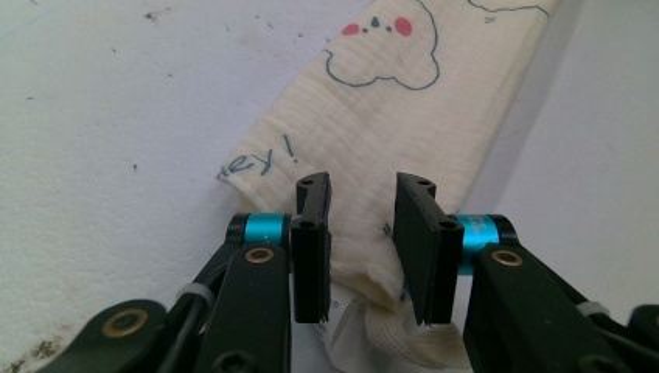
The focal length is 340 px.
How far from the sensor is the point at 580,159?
0.468 ft

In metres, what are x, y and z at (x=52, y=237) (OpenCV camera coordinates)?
(-0.092, 0.017, 0.111)

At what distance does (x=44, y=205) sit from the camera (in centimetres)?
11.6

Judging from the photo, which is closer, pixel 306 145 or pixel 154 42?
pixel 306 145

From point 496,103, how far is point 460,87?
0.016 m

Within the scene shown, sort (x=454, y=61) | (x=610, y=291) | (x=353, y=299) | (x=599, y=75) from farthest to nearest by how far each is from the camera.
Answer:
(x=599, y=75)
(x=454, y=61)
(x=610, y=291)
(x=353, y=299)

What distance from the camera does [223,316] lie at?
0.054 meters

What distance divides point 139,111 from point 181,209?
51mm

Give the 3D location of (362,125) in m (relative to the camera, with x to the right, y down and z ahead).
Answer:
(0.012, -0.022, 0.119)

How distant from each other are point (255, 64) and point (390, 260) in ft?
0.362

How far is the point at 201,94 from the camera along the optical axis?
0.144 meters

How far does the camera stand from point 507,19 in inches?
6.43

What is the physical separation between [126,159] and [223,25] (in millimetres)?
83

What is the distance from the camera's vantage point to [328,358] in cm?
8.7

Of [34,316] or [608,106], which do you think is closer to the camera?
[34,316]

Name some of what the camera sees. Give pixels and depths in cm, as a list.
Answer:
- cloth (404,100): 13.1 cm

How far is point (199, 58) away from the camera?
15.5cm

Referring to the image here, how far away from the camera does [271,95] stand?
0.147m
